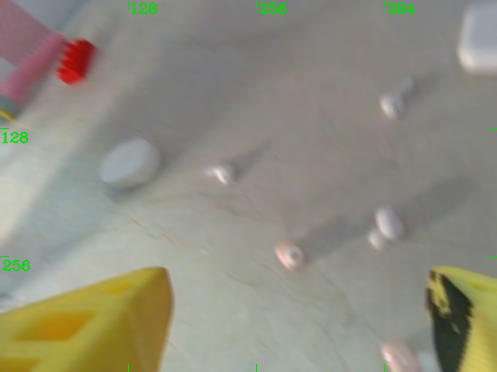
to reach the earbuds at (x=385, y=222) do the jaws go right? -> Yes.
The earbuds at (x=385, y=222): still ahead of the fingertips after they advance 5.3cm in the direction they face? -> Yes.
